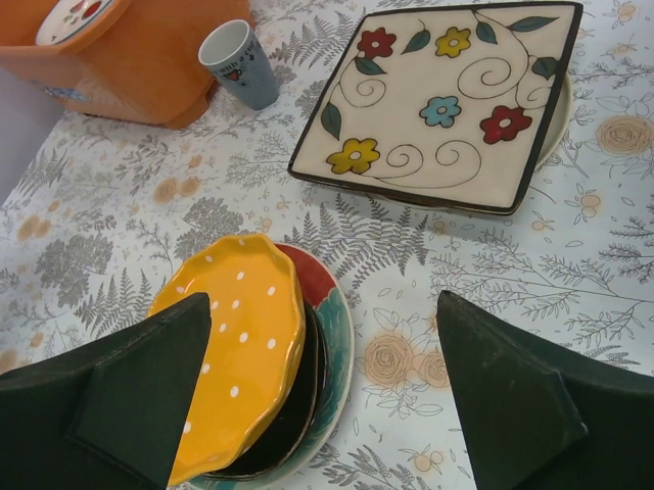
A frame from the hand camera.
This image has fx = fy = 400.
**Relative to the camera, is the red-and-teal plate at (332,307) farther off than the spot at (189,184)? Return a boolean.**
False

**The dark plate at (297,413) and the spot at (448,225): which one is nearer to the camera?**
The dark plate at (297,413)

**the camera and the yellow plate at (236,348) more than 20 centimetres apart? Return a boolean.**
True

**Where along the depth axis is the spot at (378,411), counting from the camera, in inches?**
12.2 inches

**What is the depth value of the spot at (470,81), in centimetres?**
35.3 centimetres

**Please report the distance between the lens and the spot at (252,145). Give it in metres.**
0.492 metres

